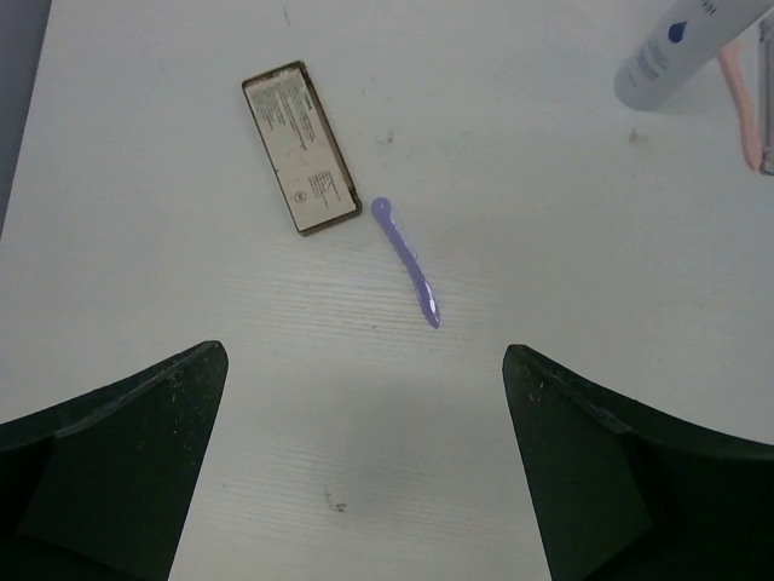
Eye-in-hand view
Query: If the camera image is displayed rotated a half-turn, which side, right or left, would the flat brown palette be on relative to the pink stick located at column 740, row 97?
Result: right
Query: If the whitish bottle located at column 671, row 55 were shoved straight away from the flat brown palette, which way would it slide in the camera's view, left or right?
Result: right
Query: To stack the purple stick located at column 405, row 260 on top of the pink stick located at column 740, row 97, which way across the picture must the purple stick located at column 405, row 260 be moved, right or left?
Result: right
Query: If you push the whitish bottle located at column 671, row 55 sideways from its right side, as seen from the camera, does it move away from the gripper or toward the gripper?
Result: toward the gripper
